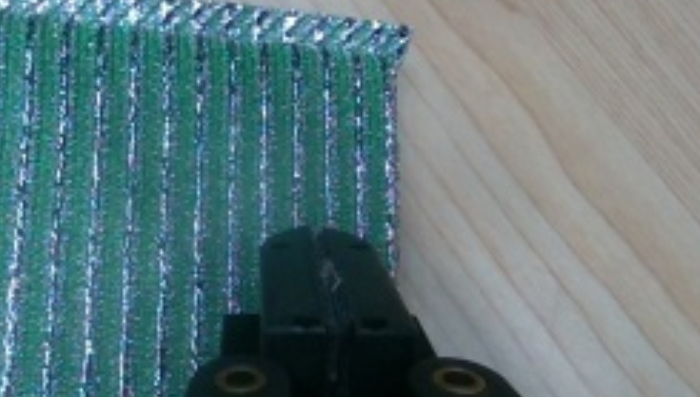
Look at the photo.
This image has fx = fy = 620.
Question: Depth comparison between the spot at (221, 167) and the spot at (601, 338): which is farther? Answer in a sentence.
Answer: Of the spot at (221, 167) and the spot at (601, 338), the one sitting further away is the spot at (601, 338).

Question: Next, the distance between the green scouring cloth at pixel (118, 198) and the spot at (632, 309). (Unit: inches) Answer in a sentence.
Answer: The spot at (632, 309) lies at a distance from the green scouring cloth at pixel (118, 198) of about 5 inches.

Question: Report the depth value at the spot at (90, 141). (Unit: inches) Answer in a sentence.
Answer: The spot at (90, 141) lies at roughly 4 inches from the camera.

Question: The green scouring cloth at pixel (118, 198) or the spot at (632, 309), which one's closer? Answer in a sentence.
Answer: In this photo, of the spot at (632, 309) and the green scouring cloth at pixel (118, 198), the one closer to the camera is the green scouring cloth at pixel (118, 198).

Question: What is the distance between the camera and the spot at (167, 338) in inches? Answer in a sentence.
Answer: Relative to the camera, the spot at (167, 338) sits at a depth of 4 inches.

